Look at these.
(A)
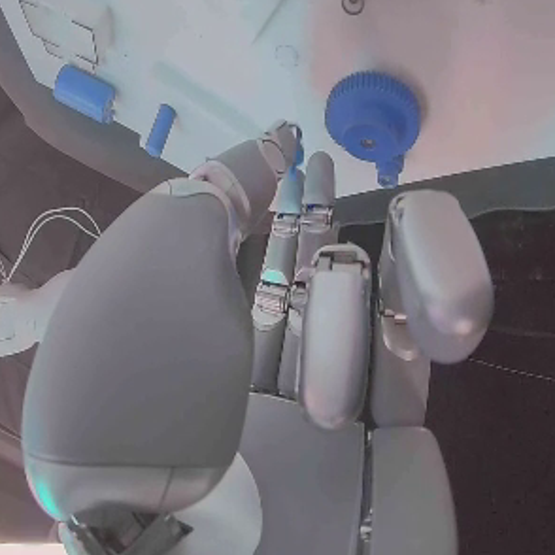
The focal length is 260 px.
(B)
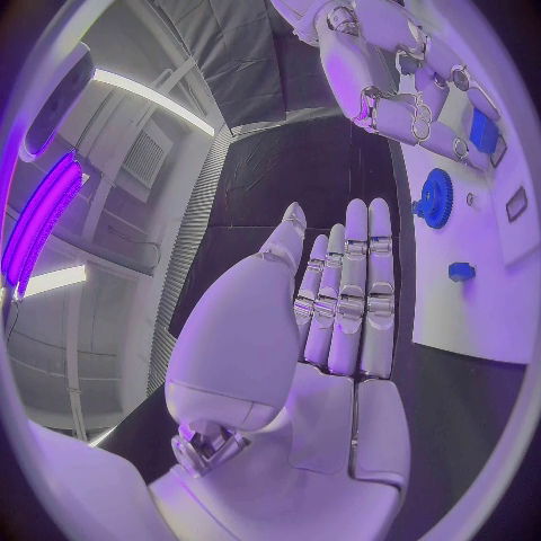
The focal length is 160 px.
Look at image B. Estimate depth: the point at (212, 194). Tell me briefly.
Around 129.5 centimeters.

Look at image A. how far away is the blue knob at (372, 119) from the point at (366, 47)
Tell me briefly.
3.4 centimeters

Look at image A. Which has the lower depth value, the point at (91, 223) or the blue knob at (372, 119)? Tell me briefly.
The blue knob at (372, 119) is the nearer one.

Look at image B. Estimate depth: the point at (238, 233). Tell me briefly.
The depth is 101.0 centimeters.

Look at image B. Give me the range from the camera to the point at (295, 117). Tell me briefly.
The camera is 102.1 centimeters from the point at (295, 117).

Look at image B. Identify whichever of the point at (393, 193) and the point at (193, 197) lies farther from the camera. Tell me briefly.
The point at (193, 197), by depth.

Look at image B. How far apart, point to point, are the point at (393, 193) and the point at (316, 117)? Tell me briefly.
Roughly 77.4 centimeters.

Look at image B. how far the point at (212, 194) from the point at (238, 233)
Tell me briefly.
Just about 57.4 centimeters.

